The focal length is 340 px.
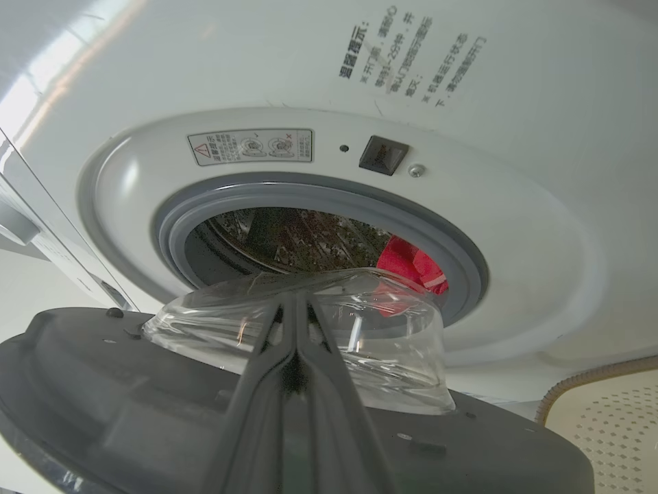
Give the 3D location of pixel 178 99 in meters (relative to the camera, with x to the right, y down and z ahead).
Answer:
(-0.074, -0.072, 0.161)

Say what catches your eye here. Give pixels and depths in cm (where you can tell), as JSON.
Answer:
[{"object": "grey rubber ring", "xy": [175, 227]}, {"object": "washing machine", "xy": [464, 103], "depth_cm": 14.6}]

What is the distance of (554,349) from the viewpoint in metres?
0.350

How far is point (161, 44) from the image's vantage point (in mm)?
139

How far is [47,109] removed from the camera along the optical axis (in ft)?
0.578

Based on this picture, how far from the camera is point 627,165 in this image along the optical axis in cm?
16.1

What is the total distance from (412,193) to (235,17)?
0.140 m

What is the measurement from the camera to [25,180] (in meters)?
0.242

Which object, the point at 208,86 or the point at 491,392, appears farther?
the point at 491,392

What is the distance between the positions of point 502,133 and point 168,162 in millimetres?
201

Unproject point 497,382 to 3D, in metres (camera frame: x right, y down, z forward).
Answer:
(0.236, 0.191, 0.487)

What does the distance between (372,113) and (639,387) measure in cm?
42.4

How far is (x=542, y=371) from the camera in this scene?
410 millimetres

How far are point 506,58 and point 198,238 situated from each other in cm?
33.6

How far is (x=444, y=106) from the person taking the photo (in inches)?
5.86

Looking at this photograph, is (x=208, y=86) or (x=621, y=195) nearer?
(x=208, y=86)

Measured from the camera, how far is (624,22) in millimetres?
117

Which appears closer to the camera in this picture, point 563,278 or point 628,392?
point 563,278
